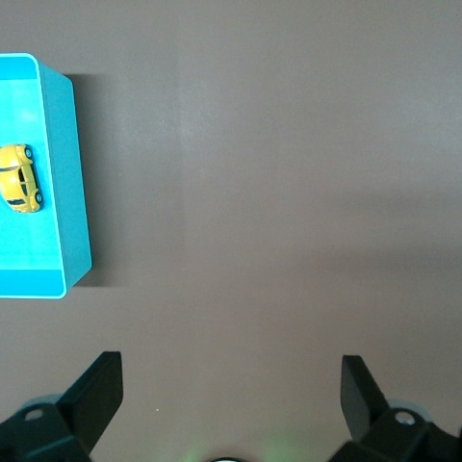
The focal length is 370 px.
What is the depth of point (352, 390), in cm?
13.2
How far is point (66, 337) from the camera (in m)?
0.645
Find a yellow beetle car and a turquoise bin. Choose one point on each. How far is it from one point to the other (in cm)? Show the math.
Yellow beetle car: at (16, 182), depth ≈ 55.2 cm
Turquoise bin: at (4, 98), depth ≈ 56.4 cm
Offset in the image plane ≈ 13.2 cm
Depth offset = 56.4 − 55.2 = 1.2 cm
Distance = √(offset in the image plane² + depth offset²) = √(13.2² + 1.2²) = 13.3 cm
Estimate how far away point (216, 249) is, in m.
0.600
